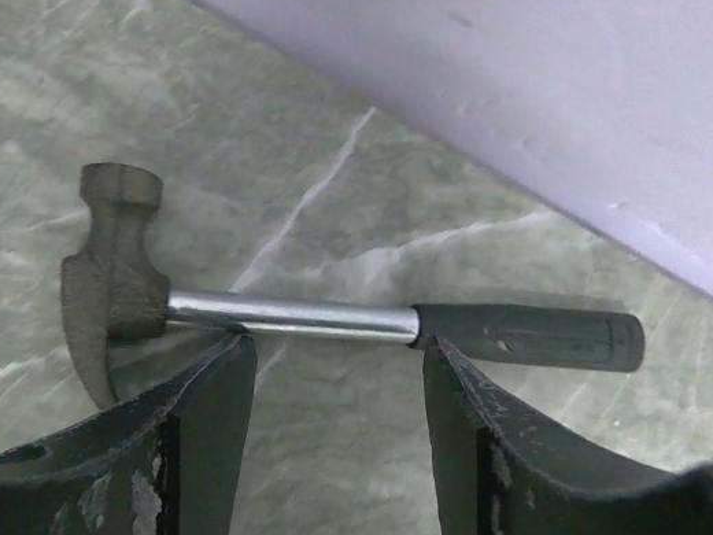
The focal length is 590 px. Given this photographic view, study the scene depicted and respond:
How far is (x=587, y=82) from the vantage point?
143 mm

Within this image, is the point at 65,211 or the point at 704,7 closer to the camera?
the point at 704,7

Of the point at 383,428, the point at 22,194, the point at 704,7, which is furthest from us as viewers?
the point at 383,428

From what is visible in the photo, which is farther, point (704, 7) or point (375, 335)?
point (375, 335)

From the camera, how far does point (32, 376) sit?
0.136 metres

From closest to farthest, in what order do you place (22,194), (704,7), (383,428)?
(704,7) → (22,194) → (383,428)

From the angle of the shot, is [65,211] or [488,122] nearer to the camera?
[65,211]

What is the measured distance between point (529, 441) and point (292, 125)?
0.108 meters

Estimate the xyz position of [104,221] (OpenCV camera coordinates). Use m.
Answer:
(-0.058, -0.011, 0.136)

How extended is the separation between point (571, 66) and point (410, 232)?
0.196ft

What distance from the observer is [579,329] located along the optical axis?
0.570 feet

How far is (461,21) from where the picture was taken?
0.462ft

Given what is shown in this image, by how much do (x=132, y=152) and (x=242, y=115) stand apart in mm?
29

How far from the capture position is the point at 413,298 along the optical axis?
0.170 m

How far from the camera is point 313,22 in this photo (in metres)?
0.156

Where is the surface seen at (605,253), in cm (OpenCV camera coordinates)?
(8.2, -0.5, 19.4)

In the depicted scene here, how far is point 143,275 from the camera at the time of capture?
0.436ft

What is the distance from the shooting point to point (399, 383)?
167 mm

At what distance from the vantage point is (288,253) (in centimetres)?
15.8

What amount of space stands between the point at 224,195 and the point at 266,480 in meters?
0.075

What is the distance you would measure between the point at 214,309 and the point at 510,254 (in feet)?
0.303

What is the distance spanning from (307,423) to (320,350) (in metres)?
0.020

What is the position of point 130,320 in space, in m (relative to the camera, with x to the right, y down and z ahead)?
(-0.050, 0.012, 0.130)
